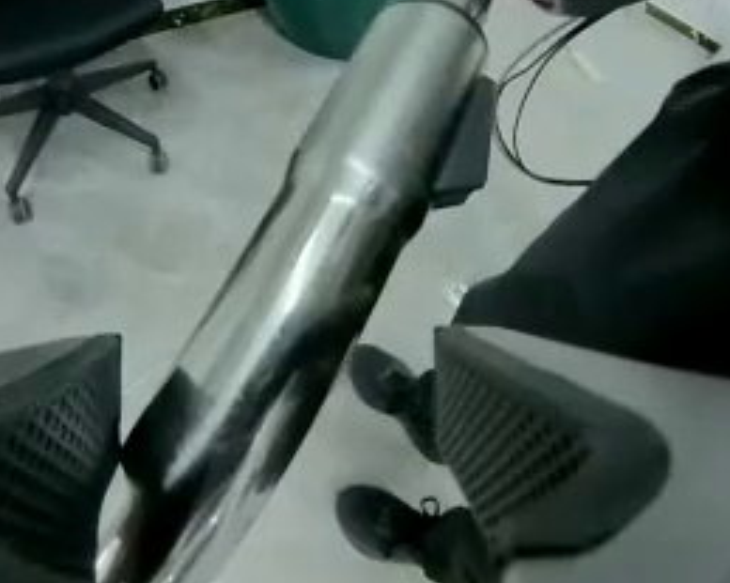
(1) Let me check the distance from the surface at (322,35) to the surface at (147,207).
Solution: 34.0 in
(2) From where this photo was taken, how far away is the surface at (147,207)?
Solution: 36.6 in
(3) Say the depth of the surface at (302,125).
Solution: 46.7 in
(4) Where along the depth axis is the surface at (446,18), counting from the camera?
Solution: 4.8 in
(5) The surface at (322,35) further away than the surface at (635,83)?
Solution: no
